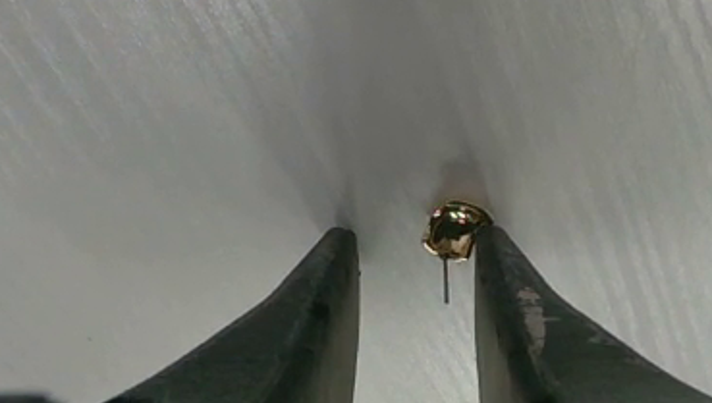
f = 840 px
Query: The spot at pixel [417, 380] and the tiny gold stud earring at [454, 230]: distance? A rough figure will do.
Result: about 4 cm
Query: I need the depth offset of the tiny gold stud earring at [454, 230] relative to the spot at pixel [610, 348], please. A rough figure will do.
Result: about 6 cm
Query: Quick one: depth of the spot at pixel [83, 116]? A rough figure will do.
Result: about 14 cm
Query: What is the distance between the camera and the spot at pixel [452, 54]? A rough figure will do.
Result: about 13 cm
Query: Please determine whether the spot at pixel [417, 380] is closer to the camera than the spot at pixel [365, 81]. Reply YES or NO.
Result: NO
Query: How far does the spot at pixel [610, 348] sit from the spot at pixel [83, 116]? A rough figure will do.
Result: about 9 cm
